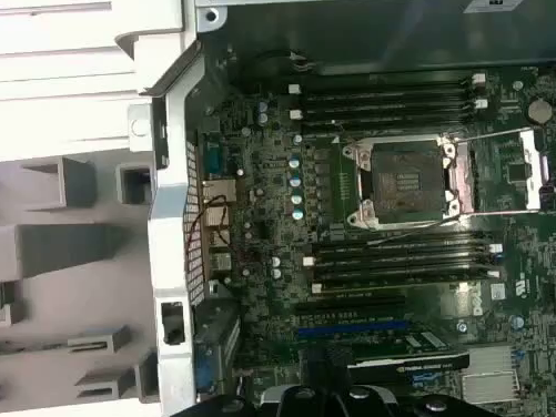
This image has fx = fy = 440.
### Where along the depth axis is the socket @ <404, 183>, counting from the camera in inches? Roughly is fine.
Its depth is about 14 in.

### Is point <51, 347> more distant from the camera than 7.9 in?
Yes

### Where along the depth axis is point <137, 64>, counting from the camera in inches? Roughly is fine.
Approximately 8 in.

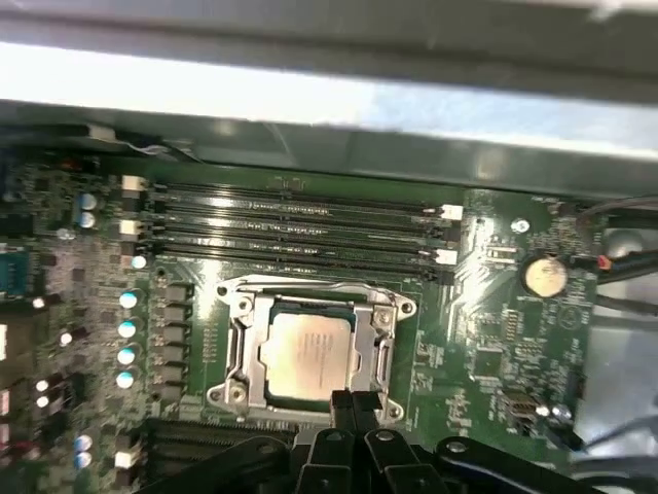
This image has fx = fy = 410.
### Where along the depth axis is the motherboard @ <483, 341>, counting from the camera in inches? Roughly is fine.
Its depth is about 8 in.

### Is point <393, 206> more distant from the camera than 6 in?
Yes

### Where along the depth axis is point <397, 242>, counting from the camera in inches? Roughly is fine.
Approximately 8 in.

